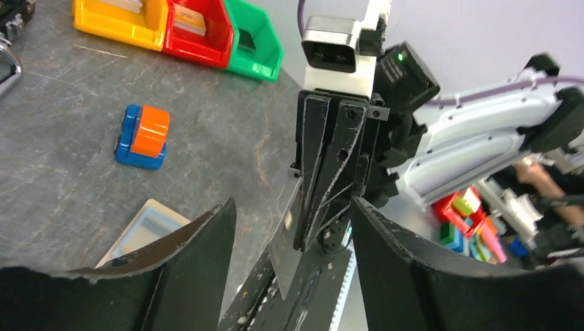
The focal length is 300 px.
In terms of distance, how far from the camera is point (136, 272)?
6.1cm

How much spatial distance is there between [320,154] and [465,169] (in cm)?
61.5

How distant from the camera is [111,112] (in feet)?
1.354

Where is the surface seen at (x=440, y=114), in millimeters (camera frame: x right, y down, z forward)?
(181, -66, 375)

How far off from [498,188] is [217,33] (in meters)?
1.367

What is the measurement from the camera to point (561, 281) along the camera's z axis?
0.117 ft

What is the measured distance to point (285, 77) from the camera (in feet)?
2.459

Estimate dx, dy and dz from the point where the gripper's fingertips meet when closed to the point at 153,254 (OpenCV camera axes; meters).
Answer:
(-0.036, 0.005, -0.070)

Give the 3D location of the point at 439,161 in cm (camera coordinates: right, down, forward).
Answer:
(22.0, -0.9, 46.0)

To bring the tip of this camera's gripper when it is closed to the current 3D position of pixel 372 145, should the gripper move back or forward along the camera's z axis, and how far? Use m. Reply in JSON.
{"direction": "forward", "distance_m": 0.125}

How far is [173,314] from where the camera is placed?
2.85 inches

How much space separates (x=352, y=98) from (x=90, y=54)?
41.8cm

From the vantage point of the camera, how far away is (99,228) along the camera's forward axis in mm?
331

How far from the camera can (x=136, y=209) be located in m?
0.366

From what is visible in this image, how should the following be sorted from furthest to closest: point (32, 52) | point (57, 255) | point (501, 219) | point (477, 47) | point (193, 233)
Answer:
point (501, 219), point (477, 47), point (32, 52), point (57, 255), point (193, 233)

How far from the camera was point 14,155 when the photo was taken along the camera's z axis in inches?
12.53

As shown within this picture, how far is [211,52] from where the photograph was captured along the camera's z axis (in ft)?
1.798

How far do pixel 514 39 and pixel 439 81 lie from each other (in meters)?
0.155

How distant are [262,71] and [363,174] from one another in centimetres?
42.7

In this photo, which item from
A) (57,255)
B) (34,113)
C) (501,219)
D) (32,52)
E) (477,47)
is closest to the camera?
(57,255)

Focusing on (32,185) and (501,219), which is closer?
(32,185)

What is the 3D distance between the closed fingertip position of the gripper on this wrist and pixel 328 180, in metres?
0.095

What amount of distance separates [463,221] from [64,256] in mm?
877

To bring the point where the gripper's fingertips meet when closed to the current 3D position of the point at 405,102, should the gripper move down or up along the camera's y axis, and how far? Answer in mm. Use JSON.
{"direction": "up", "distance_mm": 86}

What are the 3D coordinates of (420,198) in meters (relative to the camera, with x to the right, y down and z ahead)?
(0.343, 0.089, 0.826)

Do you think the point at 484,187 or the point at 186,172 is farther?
the point at 484,187
